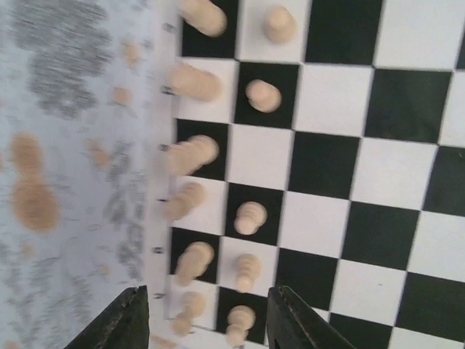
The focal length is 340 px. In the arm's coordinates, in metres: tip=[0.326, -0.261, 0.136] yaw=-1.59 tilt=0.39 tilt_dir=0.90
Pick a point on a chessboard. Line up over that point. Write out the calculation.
Chessboard: at (383, 162)
Spot straight below the gripper: (269, 197)
Gap right in the image ≈ 0.062 m
Gap up in the image ≈ 0.023 m
Image right, in the arm's axes = (cos(yaw), sin(yaw)) = (cos(-1.59), sin(-1.59)) = (-0.019, -1.000)
Image up, in the arm's axes = (-sin(yaw), cos(yaw)) = (1.000, -0.019)
Move = gap right · image right + gap up · image up = 0.062 · (-0.019, -1.000) + 0.023 · (1.000, -0.019) = (0.022, -0.062) m
Target = tip + move = (0.326, -0.261) + (0.022, -0.062) = (0.348, -0.323) m
Distance to move = √(0.022² + (-0.062)²) = 0.066 m
Lined up already (within 0.02 m)? 0.066 ≥ 0.02, so no
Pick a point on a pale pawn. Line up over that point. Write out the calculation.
Pale pawn: at (241, 314)
Spot straight below the gripper: (269, 197)
Gap right in the image ≈ -0.016 m
Gap up in the image ≈ -0.082 m
Image right, in the arm's axes = (cos(yaw), sin(yaw)) = (cos(-1.59), sin(-1.59)) = (-0.019, -1.000)
Image up, in the arm's axes = (-sin(yaw), cos(yaw)) = (1.000, -0.019)
Move = gap right · image right + gap up · image up = -0.016 · (-0.019, -1.000) + (-0.082) · (1.000, -0.019) = (-0.082, 0.018) m
Target = tip + move = (0.326, -0.261) + (-0.082, 0.018) = (0.244, -0.243) m
Distance to move = √((-0.082)² + 0.018²) = 0.084 m
Lined up already (within 0.02 m)? 0.084 ≥ 0.02, so no
